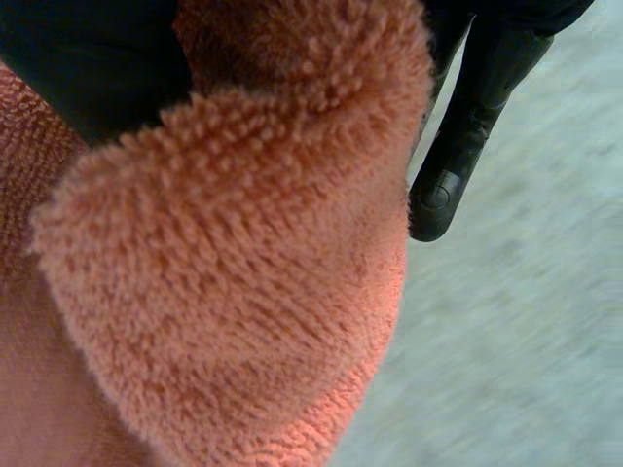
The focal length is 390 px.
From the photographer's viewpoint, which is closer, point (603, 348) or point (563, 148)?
point (603, 348)

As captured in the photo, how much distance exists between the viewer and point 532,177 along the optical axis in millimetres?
497

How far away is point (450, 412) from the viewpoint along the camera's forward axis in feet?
1.427

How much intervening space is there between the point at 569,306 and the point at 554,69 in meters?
0.335

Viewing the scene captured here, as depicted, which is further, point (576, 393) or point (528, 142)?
point (528, 142)

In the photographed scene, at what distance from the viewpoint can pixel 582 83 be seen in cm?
52.0

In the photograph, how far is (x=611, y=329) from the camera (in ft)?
1.371

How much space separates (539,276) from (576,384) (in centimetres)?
12.1

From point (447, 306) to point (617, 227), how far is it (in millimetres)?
219

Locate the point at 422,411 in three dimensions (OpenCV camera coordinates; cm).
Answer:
(13.3, 21.0, 44.3)

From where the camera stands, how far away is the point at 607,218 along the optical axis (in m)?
0.456

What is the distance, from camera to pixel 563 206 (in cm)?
47.4

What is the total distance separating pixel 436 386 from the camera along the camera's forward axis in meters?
0.448

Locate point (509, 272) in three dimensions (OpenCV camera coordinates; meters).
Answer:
(0.246, 0.052, 0.466)

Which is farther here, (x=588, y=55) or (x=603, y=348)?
(x=588, y=55)

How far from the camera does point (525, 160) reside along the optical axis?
507 mm

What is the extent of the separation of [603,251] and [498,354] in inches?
6.81

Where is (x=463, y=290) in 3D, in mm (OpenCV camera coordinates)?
(193, 74, 475)

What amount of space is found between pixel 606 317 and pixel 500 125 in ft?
0.900

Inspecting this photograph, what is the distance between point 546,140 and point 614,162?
8.1 cm

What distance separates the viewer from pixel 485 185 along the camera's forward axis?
51.1 cm
